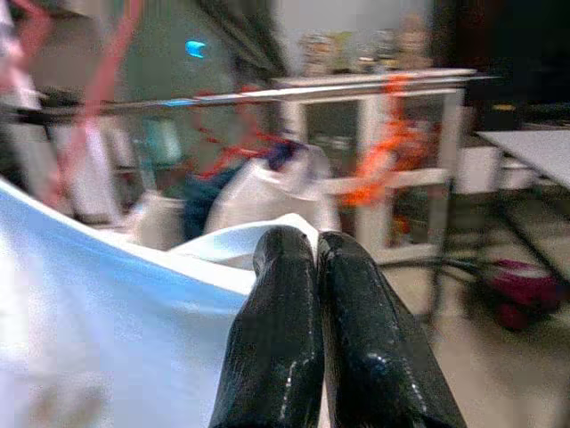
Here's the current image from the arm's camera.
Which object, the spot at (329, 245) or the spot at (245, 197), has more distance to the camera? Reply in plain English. Looks like the spot at (245, 197).
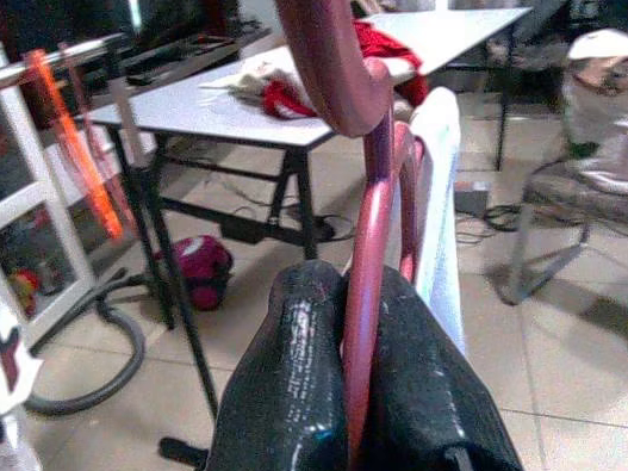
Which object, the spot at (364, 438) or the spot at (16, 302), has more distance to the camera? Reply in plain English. Looks like the spot at (16, 302).
